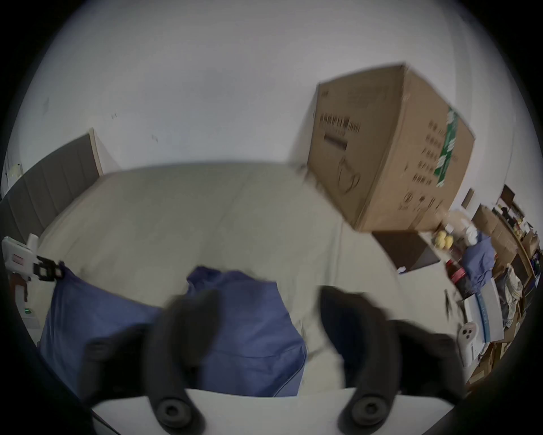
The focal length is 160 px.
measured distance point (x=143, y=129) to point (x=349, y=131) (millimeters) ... 1070
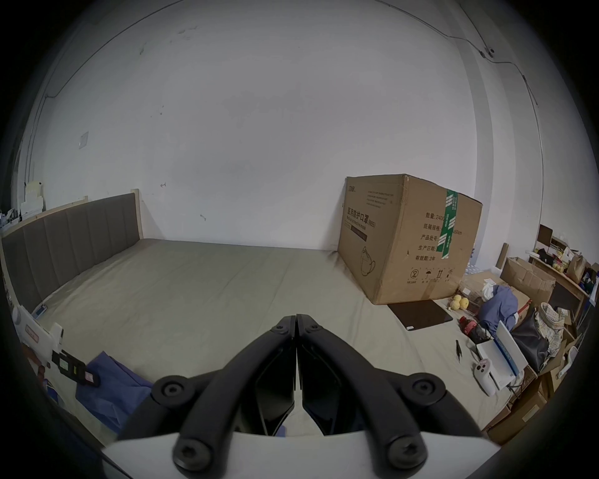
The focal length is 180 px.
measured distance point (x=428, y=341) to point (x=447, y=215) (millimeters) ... 475
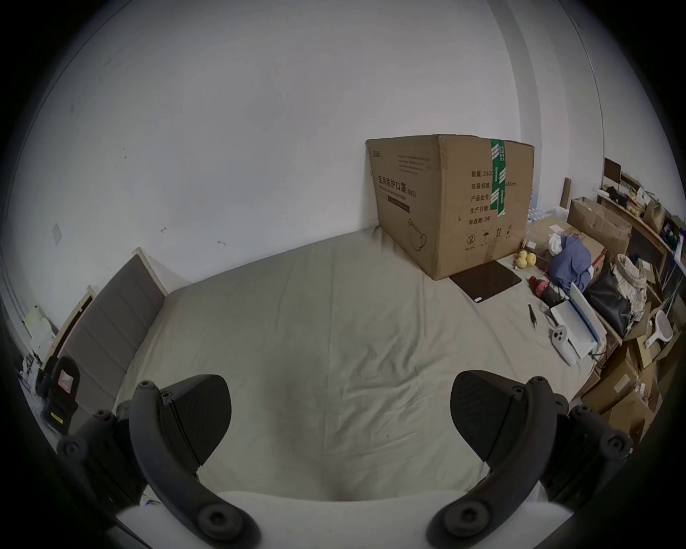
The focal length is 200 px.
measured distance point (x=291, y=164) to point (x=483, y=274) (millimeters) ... 1013
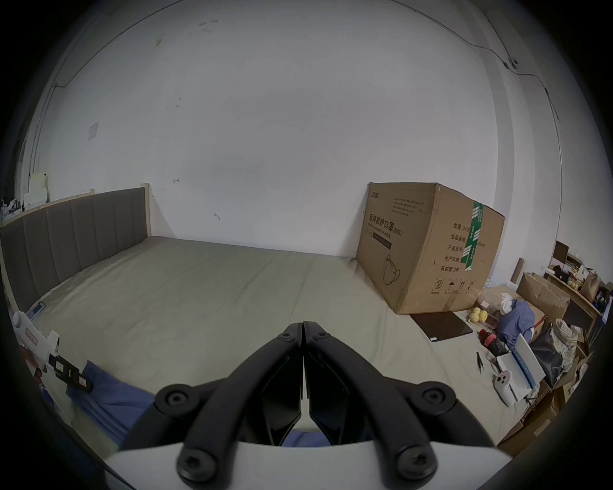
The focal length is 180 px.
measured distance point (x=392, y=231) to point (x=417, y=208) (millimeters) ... 191
